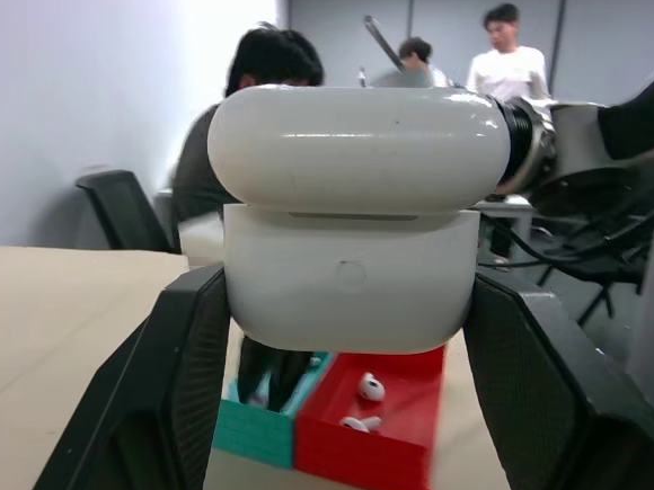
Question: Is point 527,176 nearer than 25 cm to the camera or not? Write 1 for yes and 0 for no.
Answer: 0

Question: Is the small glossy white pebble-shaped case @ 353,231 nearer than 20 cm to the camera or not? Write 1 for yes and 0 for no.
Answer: 1

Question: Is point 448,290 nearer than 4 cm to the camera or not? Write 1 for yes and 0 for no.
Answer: 0

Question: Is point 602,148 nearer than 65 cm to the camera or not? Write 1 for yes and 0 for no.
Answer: 1

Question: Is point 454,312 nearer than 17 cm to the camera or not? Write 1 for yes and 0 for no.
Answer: 1

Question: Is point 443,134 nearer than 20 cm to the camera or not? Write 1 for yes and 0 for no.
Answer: 1

